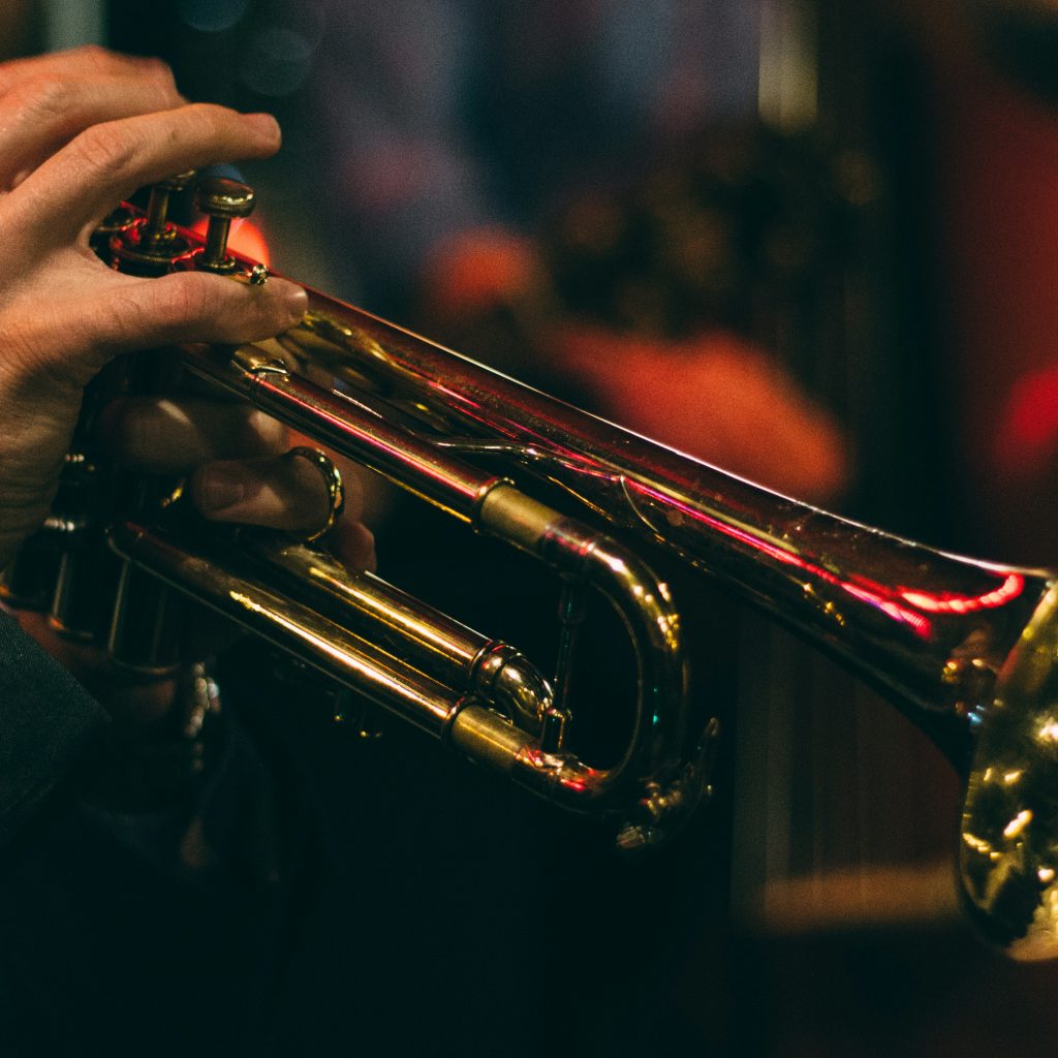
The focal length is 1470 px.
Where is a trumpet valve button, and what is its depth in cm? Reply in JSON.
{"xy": [220, 219], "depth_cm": 42.0}
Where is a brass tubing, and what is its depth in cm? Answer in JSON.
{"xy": [289, 626], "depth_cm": 43.3}
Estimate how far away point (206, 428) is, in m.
0.437
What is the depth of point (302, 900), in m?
0.529
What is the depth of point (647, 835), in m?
0.397
